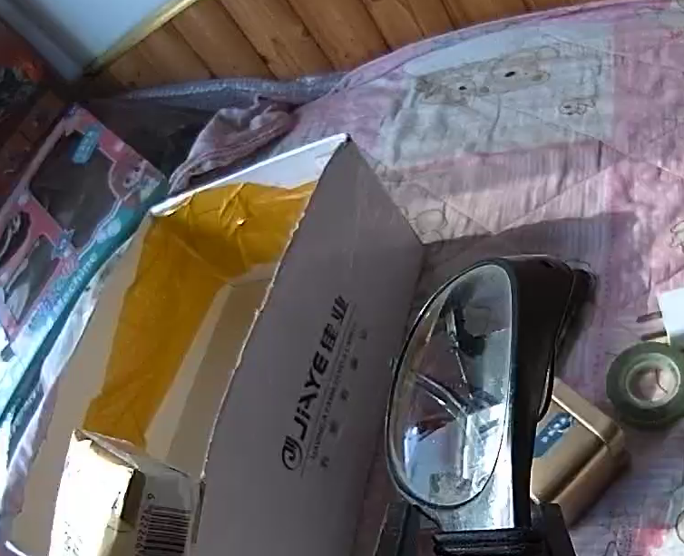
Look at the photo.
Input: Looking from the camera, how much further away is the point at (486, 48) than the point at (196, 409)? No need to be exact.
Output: Roughly 12 cm
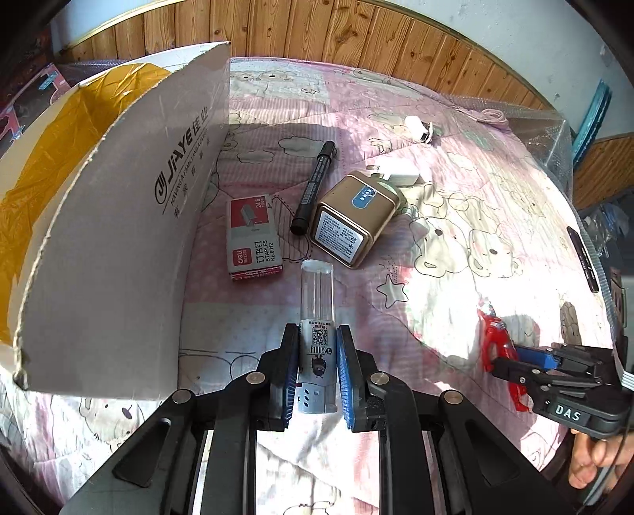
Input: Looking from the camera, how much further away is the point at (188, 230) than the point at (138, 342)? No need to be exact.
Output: Roughly 7 cm
